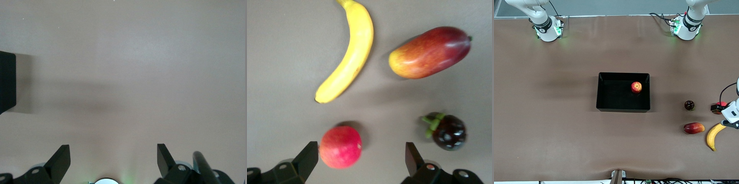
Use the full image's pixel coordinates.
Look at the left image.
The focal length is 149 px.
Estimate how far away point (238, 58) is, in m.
0.619
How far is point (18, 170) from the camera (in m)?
0.710
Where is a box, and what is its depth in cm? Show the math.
Pixel: (7, 82)
Edges: (8, 52), (8, 109)
Apparent span = 109 - 52 = 57 px
Real span: about 22.3 cm
Depth = focal length * real span / apparent span = 149 * 22.3 / 57 = 58.3 cm
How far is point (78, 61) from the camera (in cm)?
61.5
